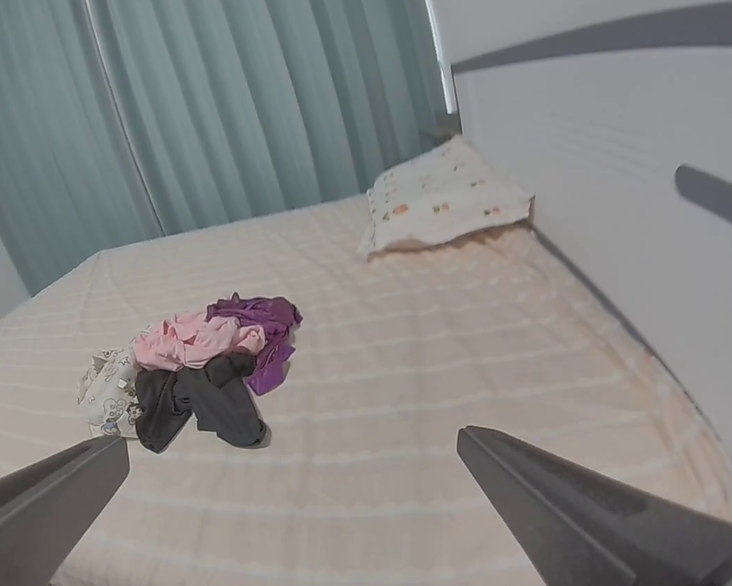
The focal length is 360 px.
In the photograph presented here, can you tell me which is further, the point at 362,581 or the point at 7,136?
the point at 7,136

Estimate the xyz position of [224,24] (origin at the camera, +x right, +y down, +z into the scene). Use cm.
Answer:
(-63.3, -130.7, 137.3)

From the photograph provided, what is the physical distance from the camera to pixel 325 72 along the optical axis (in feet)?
5.05

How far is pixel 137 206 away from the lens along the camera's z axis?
6.066ft

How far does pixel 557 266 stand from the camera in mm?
725

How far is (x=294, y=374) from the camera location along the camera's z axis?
2.002 ft

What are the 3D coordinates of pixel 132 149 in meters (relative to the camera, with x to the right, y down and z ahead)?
(-1.298, -0.812, 1.653)

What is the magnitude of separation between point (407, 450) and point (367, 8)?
5.843ft

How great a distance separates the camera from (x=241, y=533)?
1.211ft

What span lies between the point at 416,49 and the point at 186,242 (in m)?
1.42

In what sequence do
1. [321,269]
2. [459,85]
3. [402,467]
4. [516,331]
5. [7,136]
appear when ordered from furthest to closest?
[7,136], [459,85], [321,269], [516,331], [402,467]

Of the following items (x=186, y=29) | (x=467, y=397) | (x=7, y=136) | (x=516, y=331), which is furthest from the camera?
(x=7, y=136)

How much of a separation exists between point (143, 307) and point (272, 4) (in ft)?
4.92

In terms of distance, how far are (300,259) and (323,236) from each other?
165mm

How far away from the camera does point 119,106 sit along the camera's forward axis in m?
1.52

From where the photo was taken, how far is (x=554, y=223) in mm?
746

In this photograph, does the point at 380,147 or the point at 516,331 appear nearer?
the point at 516,331

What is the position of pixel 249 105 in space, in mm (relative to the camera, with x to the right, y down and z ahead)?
(-557, -943, 1594)

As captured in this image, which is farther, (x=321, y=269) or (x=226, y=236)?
(x=226, y=236)

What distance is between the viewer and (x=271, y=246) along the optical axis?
3.889 feet

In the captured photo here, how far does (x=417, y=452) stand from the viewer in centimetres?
44.8

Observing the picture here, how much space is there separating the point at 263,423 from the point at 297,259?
598 millimetres

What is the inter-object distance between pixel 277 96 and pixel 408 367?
5.074ft
